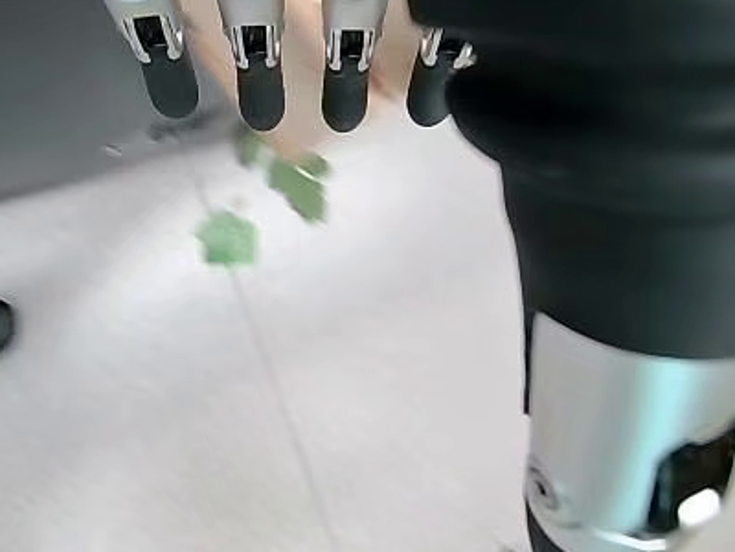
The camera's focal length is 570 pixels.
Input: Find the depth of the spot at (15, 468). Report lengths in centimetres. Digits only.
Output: 57
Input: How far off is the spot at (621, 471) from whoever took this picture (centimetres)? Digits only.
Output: 9
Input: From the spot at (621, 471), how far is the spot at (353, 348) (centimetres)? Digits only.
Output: 70
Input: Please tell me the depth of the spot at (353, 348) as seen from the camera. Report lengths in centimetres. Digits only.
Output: 78
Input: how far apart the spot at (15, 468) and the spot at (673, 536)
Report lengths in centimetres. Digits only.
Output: 66
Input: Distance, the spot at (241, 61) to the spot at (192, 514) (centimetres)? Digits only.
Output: 60
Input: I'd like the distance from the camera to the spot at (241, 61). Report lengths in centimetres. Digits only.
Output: 17
